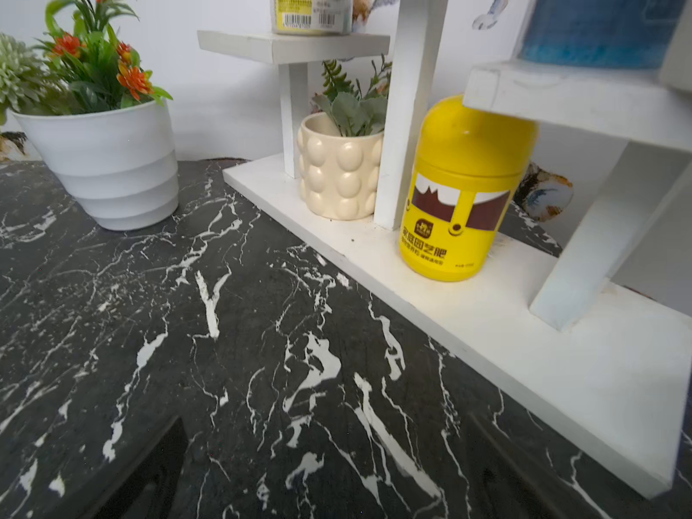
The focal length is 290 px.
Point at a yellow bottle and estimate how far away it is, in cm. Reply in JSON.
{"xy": [458, 189], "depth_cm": 19.0}
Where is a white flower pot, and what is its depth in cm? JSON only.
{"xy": [117, 171], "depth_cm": 27.7}
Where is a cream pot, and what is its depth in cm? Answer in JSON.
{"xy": [337, 175], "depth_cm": 28.4}
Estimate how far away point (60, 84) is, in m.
0.266
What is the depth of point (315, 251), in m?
0.302
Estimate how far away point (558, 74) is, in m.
0.115
